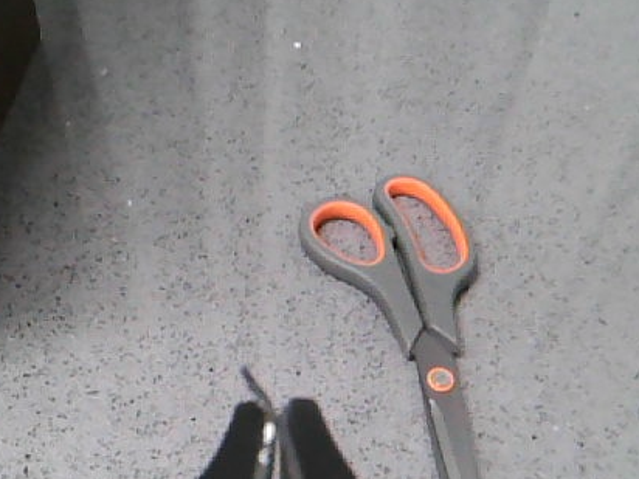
point (314,431) camera depth - 102 millimeters.
point (129,352) depth (from camera) - 310 millimeters.
nearest to cam (point (475,363)|point (498,188)) - Point (475,363).
point (498,188) to point (475,363) dist - 113 millimeters.
